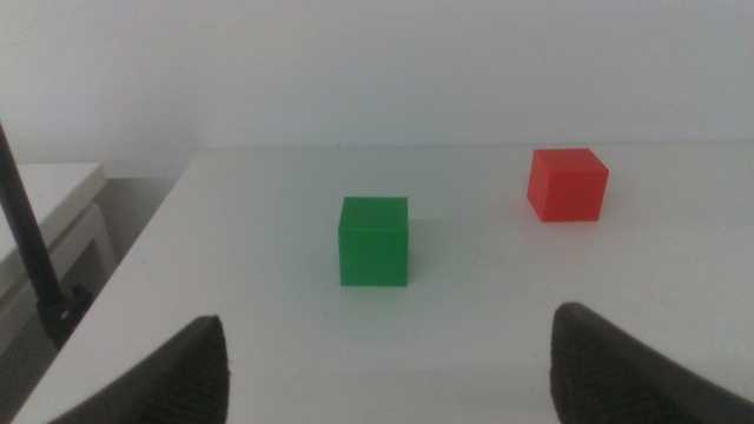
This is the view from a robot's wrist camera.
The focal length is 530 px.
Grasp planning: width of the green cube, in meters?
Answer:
0.051 m.
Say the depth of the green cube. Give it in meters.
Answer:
0.386 m.
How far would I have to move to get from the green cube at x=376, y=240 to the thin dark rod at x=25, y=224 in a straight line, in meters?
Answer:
0.247 m.
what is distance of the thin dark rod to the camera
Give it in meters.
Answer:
0.376 m.
